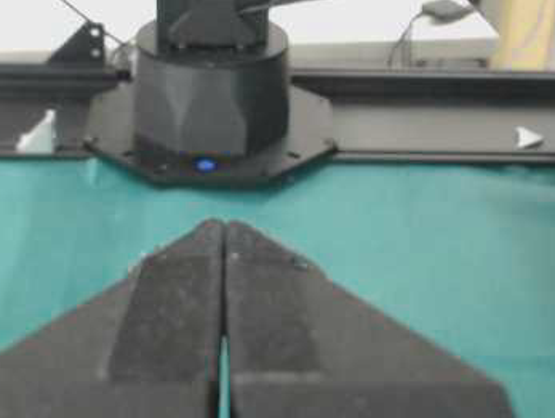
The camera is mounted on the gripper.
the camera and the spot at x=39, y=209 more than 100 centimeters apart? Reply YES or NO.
NO
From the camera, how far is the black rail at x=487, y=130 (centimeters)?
about 89.4 centimeters
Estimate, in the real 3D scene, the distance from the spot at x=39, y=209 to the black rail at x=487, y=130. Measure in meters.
about 0.386 meters
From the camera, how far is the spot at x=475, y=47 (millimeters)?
about 1113 millimeters
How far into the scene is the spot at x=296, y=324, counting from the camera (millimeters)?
about 110 millimeters
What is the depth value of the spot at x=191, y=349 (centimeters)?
about 10.6 centimeters
